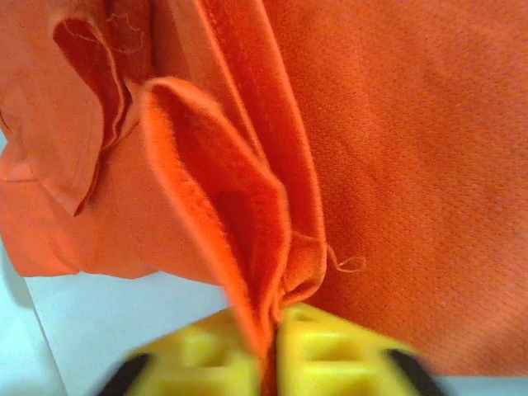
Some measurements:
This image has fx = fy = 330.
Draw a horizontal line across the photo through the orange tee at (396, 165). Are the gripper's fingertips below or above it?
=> The gripper's fingertips appear below the orange tee at (396, 165) in the photo.
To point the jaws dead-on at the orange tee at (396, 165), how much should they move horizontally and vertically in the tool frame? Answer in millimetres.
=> It's 43 mm right and 34 mm up in the gripper's frame.
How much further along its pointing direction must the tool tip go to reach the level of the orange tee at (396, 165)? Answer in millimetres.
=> The orange tee at (396, 165): 34 mm.
